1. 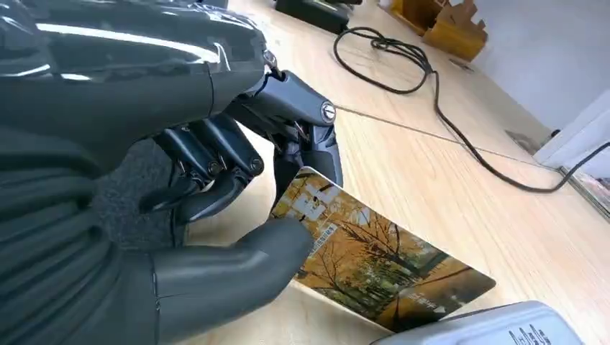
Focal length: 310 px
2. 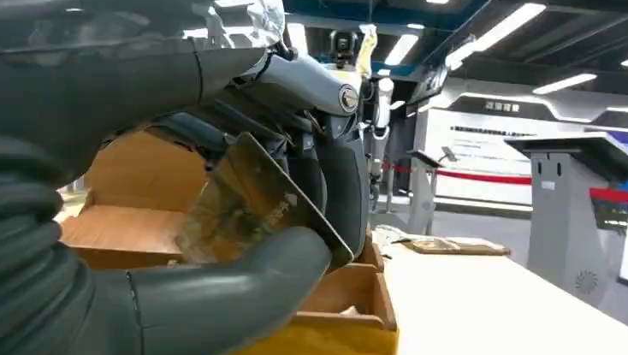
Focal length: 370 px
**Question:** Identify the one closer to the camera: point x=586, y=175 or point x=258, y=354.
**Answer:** point x=258, y=354

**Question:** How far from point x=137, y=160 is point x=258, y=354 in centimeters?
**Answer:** 20.9

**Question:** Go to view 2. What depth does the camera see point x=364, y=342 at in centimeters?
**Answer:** 15.2

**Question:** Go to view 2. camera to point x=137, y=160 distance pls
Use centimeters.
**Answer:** 29.9

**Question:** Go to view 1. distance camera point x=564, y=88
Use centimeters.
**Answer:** 53.7

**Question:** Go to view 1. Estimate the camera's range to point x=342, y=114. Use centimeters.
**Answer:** 26.8

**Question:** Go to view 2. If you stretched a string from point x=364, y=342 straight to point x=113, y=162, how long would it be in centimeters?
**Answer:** 24.4

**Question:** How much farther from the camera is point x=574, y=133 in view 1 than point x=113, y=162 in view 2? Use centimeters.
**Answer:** 6.2

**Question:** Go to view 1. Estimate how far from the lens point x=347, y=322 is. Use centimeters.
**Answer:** 14.7

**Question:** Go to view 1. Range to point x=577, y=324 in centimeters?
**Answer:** 20.0

